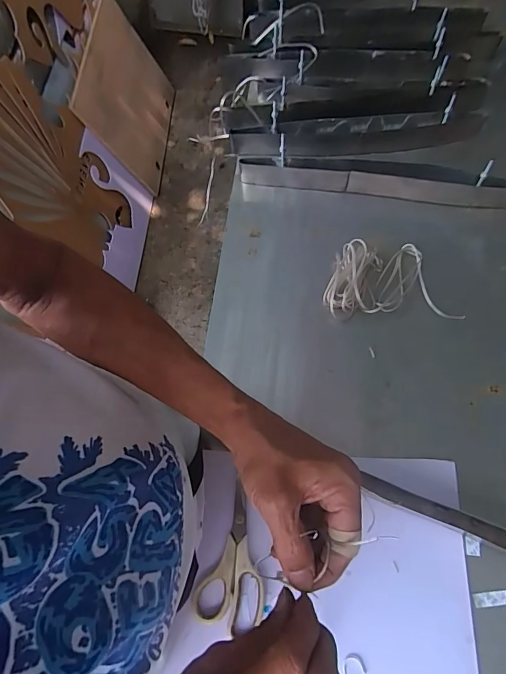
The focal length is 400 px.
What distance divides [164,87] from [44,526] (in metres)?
2.06

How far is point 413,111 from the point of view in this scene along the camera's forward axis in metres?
0.63

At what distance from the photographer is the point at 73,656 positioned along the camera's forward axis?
215mm

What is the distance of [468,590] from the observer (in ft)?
1.36

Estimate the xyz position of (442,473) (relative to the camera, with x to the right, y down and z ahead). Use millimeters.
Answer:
(225, 163, 461)

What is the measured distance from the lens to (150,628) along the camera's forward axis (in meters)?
0.28

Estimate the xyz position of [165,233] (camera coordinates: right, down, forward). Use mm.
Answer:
(-346, -409, 1606)

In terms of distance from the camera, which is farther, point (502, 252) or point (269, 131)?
point (269, 131)

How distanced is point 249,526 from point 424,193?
52.6 centimetres

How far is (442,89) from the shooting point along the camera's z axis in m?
0.63

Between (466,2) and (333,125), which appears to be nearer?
(333,125)

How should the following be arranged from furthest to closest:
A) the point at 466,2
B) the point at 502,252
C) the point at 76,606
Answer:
1. the point at 466,2
2. the point at 502,252
3. the point at 76,606

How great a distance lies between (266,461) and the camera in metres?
0.27

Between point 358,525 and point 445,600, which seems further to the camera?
point 445,600

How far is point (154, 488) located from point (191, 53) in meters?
2.28

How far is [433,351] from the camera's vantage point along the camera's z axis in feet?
1.71

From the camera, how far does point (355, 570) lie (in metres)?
0.43

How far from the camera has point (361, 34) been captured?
2.392ft

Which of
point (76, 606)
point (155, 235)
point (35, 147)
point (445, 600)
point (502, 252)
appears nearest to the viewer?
point (76, 606)

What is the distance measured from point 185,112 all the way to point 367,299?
1667 mm

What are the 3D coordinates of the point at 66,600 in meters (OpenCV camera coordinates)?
(-0.107, 0.152, 0.225)

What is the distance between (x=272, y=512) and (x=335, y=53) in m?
0.77

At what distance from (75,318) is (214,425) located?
148mm
